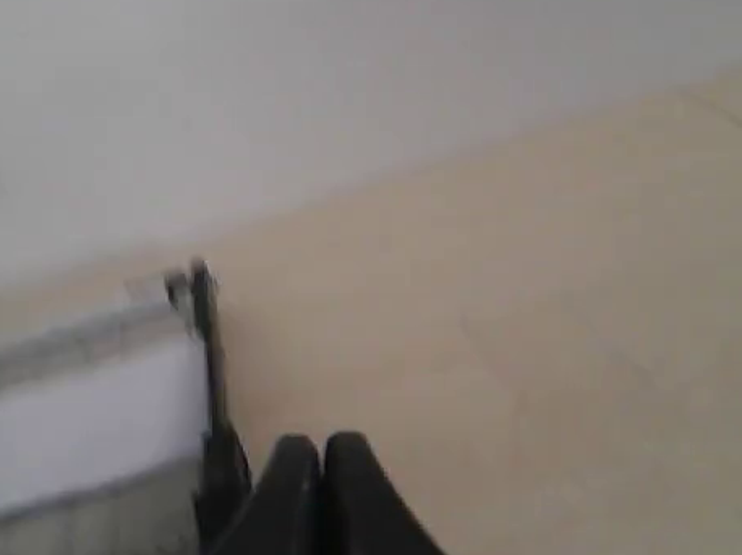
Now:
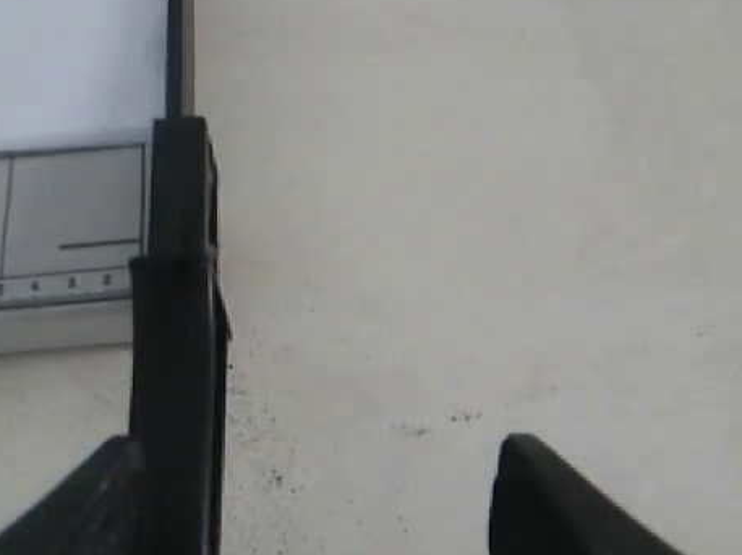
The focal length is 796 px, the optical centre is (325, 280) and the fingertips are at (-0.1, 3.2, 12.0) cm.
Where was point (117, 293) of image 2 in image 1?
[188, 541]
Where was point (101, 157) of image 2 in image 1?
[172, 472]
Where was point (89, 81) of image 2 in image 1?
[162, 432]
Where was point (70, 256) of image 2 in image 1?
[155, 533]
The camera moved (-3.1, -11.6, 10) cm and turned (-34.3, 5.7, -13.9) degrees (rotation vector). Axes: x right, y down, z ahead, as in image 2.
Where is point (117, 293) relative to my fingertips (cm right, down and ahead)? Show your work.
Match in image 1: (188, 541)
Lens distortion: small
Corrected for the turn = (188, 541) rotated by (34.3, -5.7, 13.9) degrees = (102, 1)
Parallax in y = 1 - 293 = -292 px
Pixels from centre = 1 - 280 = -279 px
Depth = (focal length * move down - pixels from centre * move ahead) / parallax = (796 * (-11.6) - (-279) * 10) / (-292) = (-9233.6 - (-2790)) / (-292) = -6443.6 / (-292) = 22.1 cm
Right of the camera = (x - centre x) * depth / focal length = (117 - 325) * 22.1 / 796 = -5.8 cm
Down from the camera = (y - centre y) * depth / focal length = (293 - 280) * 22.1 / 796 = 0.4 cm
Offset = (right, down, depth) - fingertips = (-5.8, 0.4, 22.1) - (-0.1, 3.2, 12.0) = (-5.7, -2.8, 10.1) cm
Between the fingers? no
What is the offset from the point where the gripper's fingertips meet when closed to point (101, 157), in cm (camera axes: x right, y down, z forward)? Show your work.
Match in image 1: (172, 472)
Lens distortion: small
Corrected for the turn = (172, 472) rotated by (34.3, -5.7, 13.9) degrees = (92, -77)
Parallax in y = -77 - 157 = -234 px
Pixels from centre = -77 - 280 = -357 px
Depth = (focal length * move down - pixels from centre * move ahead) / parallax = (796 * (-11.6) - (-357) * 10) / (-234) = (-9233.6 - (-3570)) / (-234) = -5663.6 / (-234) = 24.2 cm
Right of the camera = (x - centre x) * depth / focal length = (101 - 325) * 24.2 / 796 = -6.8 cm
Down from the camera = (y - centre y) * depth / focal length = (157 - 280) * 24.2 / 796 = -3.7 cm
Offset = (right, down, depth) - fingertips = (-6.8, -3.7, 24.2) - (-0.1, 3.2, 12.0) = (-6.7, -6.9, 12.2) cm
Between the fingers? no
